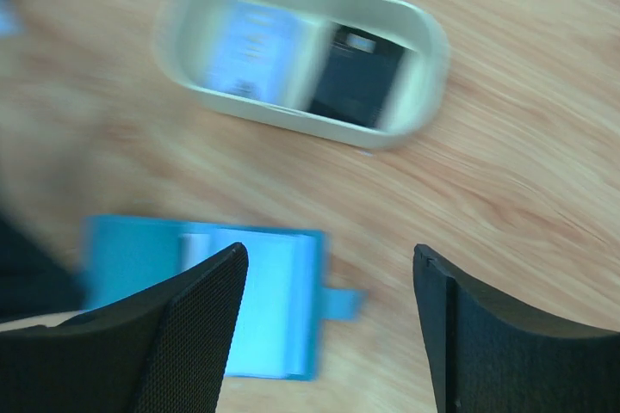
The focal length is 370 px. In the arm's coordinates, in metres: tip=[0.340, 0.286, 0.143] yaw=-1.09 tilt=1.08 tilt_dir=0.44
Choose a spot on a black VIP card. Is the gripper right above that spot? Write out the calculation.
Black VIP card: at (364, 58)
Where the gripper would land: (324, 266)
Offset right in the image ≈ 0.030 m
Offset up in the image ≈ 0.158 m
Image right, in the arm's axes = (cos(yaw), sin(yaw)) = (cos(-1.09), sin(-1.09)) = (0.462, -0.887)
Image up, in the arm's axes = (-sin(yaw), cos(yaw)) = (0.887, 0.462)
Move = offset right × image right + offset up × image up = 0.030 × (0.462, -0.887) + 0.158 × (0.887, 0.462) = (0.154, 0.046) m
Goal = tip + move = (0.340, 0.286) + (0.154, 0.046) = (0.494, 0.332) m
Length of the move = √(0.154² + 0.046²) = 0.161 m
Lined up (within 0.02 m)? 0.161 ≥ 0.02, so no
